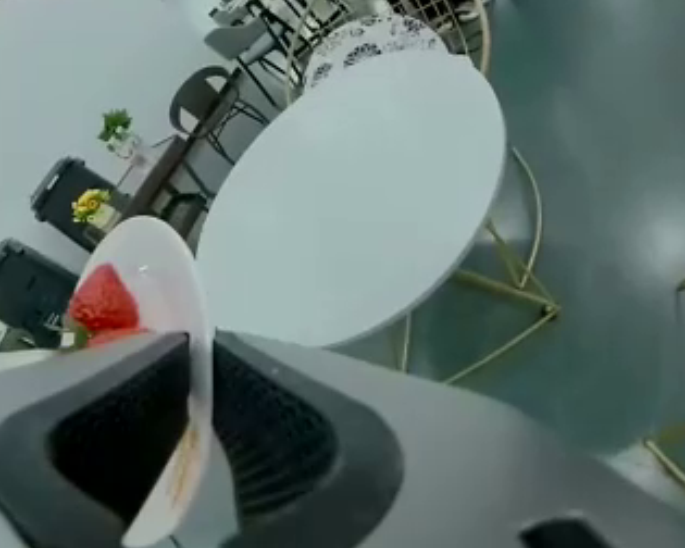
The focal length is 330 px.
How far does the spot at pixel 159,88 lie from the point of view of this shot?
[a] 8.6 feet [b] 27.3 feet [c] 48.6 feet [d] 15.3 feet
a
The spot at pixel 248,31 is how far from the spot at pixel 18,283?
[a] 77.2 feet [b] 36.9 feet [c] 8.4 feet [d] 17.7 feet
c
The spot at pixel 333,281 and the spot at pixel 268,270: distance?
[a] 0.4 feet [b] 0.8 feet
a
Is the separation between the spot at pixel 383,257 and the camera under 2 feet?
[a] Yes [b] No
a
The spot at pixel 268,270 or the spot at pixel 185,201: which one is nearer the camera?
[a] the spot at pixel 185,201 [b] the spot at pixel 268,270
b
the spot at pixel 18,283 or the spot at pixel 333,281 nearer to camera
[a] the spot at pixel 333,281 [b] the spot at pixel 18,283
a
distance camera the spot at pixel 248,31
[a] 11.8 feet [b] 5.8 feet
b
